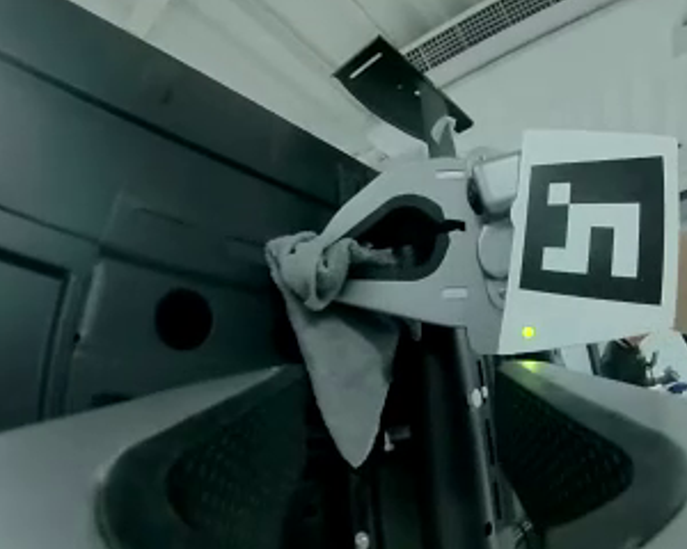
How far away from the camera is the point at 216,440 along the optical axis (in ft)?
0.28

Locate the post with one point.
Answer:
[461, 538]

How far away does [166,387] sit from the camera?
16.3 cm

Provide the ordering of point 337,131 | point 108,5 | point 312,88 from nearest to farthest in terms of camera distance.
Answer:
point 108,5 < point 312,88 < point 337,131

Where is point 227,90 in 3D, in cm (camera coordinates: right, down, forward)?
(-13.9, -20.5, 35.7)

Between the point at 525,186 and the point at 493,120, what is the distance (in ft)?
5.93

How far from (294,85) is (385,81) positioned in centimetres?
147.0

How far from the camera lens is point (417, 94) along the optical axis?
1.632 feet

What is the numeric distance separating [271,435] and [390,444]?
0.568 feet

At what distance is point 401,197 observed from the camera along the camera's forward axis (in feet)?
0.61

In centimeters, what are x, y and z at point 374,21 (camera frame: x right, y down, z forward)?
(11.1, -116.7, 132.9)

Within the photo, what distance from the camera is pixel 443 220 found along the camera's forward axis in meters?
0.17

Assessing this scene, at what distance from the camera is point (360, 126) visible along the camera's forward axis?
1904 mm

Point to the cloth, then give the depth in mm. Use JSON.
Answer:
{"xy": [335, 337], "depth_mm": 218}

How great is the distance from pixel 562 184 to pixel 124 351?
0.658ft

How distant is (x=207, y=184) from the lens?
0.30 m

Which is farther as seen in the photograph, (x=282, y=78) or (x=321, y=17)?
(x=282, y=78)

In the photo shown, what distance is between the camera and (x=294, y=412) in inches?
4.83

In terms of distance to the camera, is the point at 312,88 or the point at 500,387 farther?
the point at 312,88
